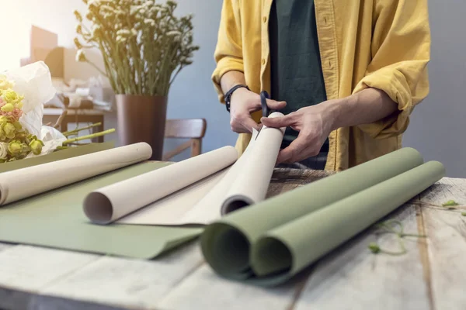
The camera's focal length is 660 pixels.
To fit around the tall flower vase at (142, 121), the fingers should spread 0.2 m.
